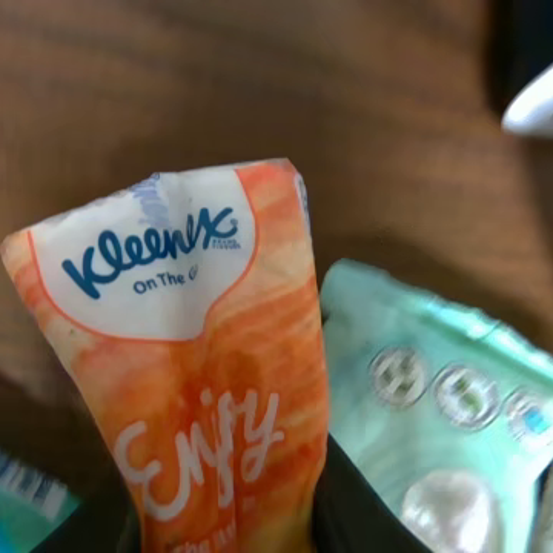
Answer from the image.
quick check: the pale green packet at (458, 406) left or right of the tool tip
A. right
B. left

A.

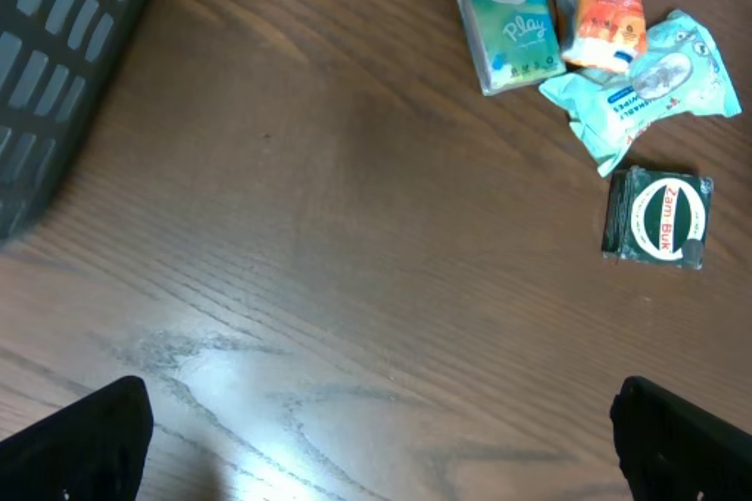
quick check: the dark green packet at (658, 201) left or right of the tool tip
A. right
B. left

A.

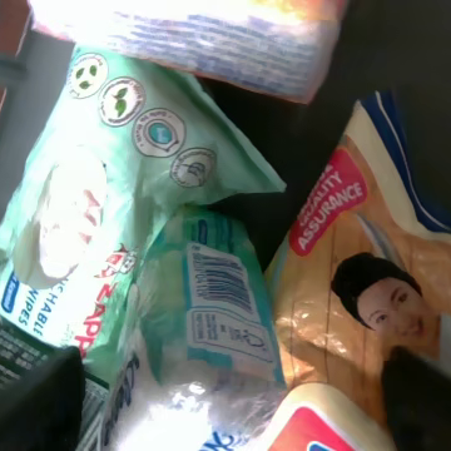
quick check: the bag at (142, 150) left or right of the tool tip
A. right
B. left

B.

